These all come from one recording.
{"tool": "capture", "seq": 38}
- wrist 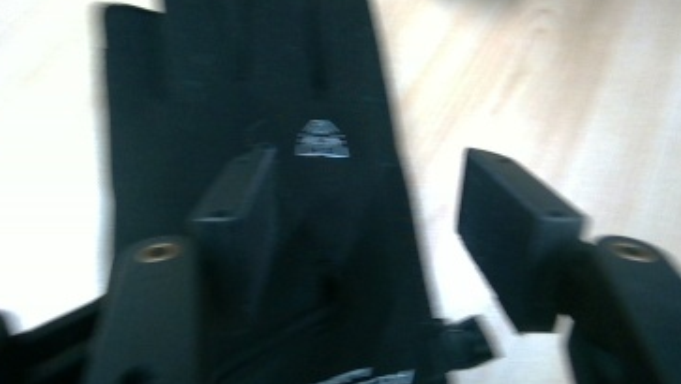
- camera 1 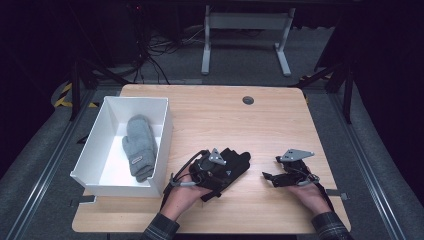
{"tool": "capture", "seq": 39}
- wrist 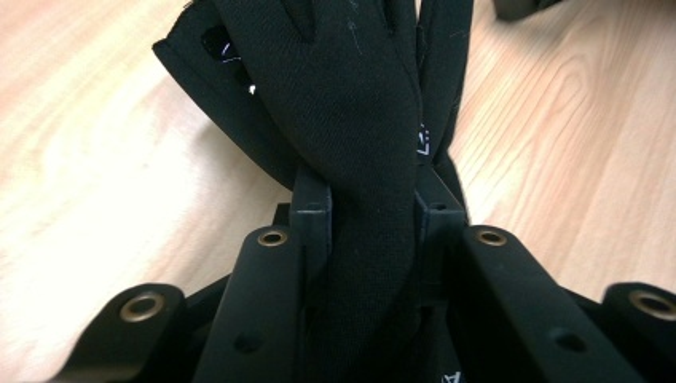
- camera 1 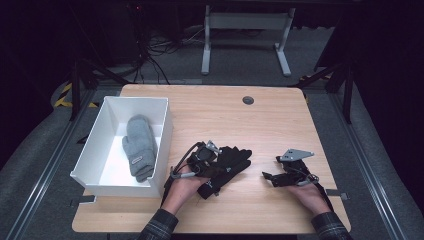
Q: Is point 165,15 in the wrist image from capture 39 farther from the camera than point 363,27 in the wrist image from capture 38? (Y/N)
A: N
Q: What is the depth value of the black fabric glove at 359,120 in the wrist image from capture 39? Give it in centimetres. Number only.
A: 8.8
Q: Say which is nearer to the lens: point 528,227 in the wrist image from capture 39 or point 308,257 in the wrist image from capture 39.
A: point 308,257 in the wrist image from capture 39
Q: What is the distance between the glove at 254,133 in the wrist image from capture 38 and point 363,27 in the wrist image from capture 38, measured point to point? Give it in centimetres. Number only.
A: 7.1
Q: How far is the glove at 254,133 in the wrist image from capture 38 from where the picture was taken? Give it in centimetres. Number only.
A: 16.1
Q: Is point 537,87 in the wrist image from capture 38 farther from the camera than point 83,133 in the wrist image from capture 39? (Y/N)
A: Y
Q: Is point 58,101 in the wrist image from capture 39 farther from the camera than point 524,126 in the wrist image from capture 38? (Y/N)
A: N
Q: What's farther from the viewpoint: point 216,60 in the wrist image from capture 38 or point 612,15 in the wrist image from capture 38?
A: point 612,15 in the wrist image from capture 38
